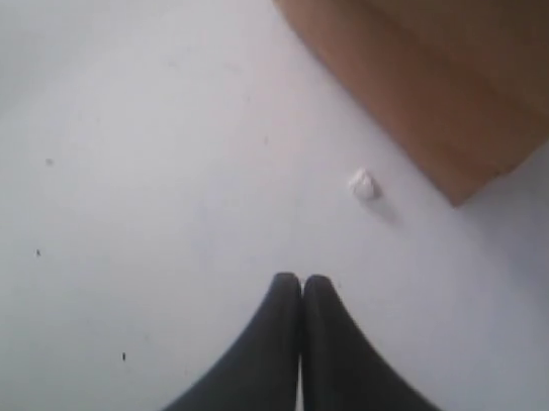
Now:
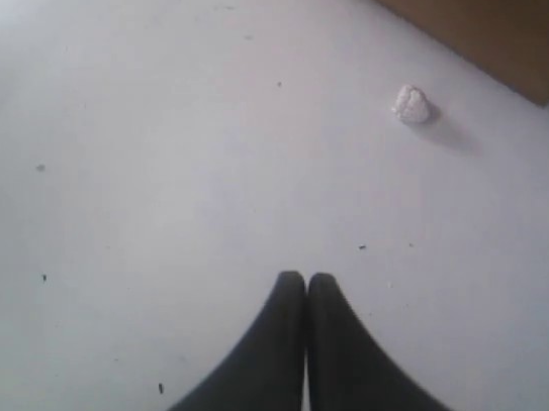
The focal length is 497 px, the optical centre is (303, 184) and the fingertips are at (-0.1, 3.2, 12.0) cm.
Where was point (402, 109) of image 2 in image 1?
[356, 187]
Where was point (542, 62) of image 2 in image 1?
[461, 182]
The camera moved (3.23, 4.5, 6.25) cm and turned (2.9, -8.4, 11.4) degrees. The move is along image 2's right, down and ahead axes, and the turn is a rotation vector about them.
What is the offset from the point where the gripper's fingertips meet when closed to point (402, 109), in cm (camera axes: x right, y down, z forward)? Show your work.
Match in image 1: (356, 187)
Lens distortion: small
Corrected for the turn = (356, 187) rotated by (-2.9, 8.4, -11.4) degrees = (433, 194)
Disparity in y = 194 - 109 = 85 px
Pixels from centre = 194 - 184 = 10 px
Depth = (focal length · move down - pixels from centre · move ahead) / disparity = (497 · 4.5 - 10 · 6.25) / 85 = (2236.5 - 62.5) / 85 = 2174 / 85 = 25.6 cm
Right of the camera = (x - centre x) · depth / focal length = (402 - 303) · 25.6 / 497 = 5.1 cm
Down from the camera = (y - centre y) · depth / focal length = (109 - 184) · 25.6 / 497 = -3.9 cm
From the fingertips = (right, down, depth) - fingertips = (5.1, -3.9, 25.6) - (-0.1, 3.2, 12.0) = (5.2, -7.1, 13.6) cm
Between the fingers? no
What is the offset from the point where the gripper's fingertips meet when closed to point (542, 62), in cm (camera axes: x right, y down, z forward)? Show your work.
Match in image 1: (461, 182)
Lens distortion: small
Corrected for the turn = (461, 182) rotated by (-2.9, 8.4, -11.4) degrees = (544, 167)
Disparity in y = 167 - 62 = 105 px
Pixels from centre = 167 - 184 = -17 px
Depth = (focal length · move down - pixels from centre · move ahead) / disparity = (497 · 4.5 - (-17) · 6.25) / 105 = (2236.5 - (-106.25)) / 105 = 2342.75 / 105 = 22.3 cm
Right of the camera = (x - centre x) · depth / focal length = (542 - 303) · 22.3 / 497 = 10.7 cm
Down from the camera = (y - centre y) · depth / focal length = (62 - 184) · 22.3 / 497 = -5.5 cm
From the fingertips = (right, down, depth) - fingertips = (10.7, -5.5, 22.3) - (-0.1, 3.2, 12.0) = (10.8, -8.7, 10.3) cm
Between the fingers? no
